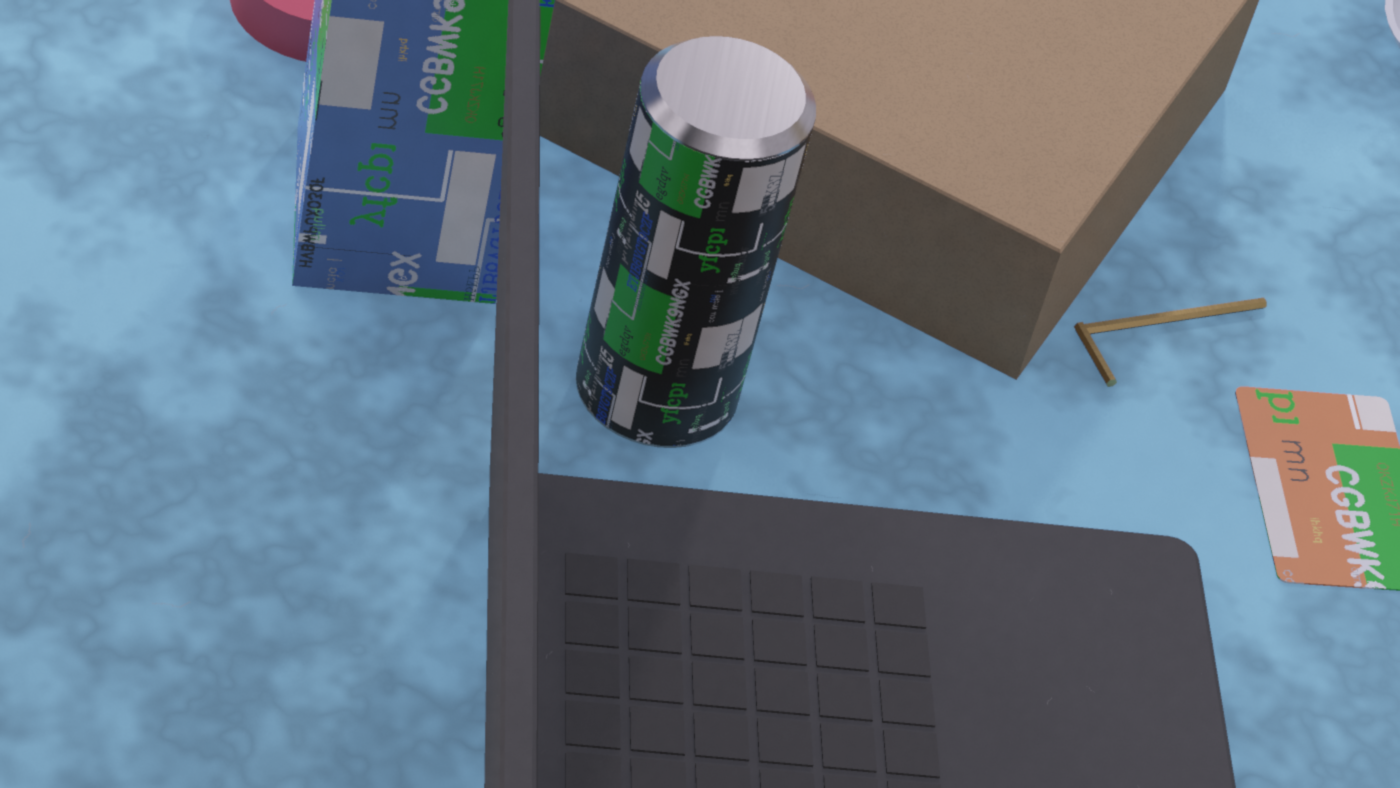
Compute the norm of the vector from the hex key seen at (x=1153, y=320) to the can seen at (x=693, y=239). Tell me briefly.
Roughly 21.6 cm in a straight line.

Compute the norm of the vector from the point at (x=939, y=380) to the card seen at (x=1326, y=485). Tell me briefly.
Roughly 13.2 cm in a straight line.

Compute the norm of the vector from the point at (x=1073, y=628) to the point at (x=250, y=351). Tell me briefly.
Roughly 27.3 cm in a straight line.

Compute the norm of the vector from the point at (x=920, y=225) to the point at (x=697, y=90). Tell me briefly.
Roughly 13.8 cm in a straight line.

